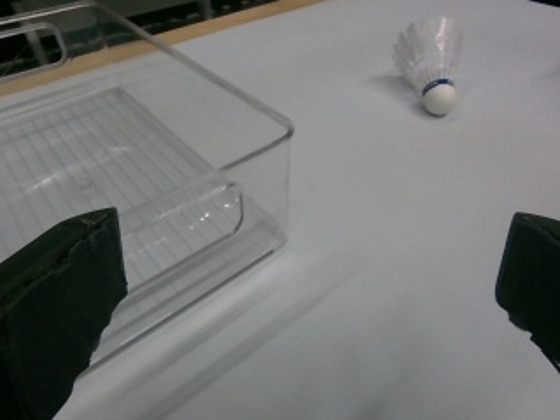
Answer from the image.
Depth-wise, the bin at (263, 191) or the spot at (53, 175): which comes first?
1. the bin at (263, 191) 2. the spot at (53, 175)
1

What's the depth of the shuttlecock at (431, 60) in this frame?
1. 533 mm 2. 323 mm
2

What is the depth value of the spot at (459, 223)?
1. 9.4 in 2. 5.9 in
1

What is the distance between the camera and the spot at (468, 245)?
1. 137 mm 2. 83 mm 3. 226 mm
3

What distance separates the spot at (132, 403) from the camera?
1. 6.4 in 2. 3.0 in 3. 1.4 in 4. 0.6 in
1

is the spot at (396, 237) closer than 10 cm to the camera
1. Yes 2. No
2

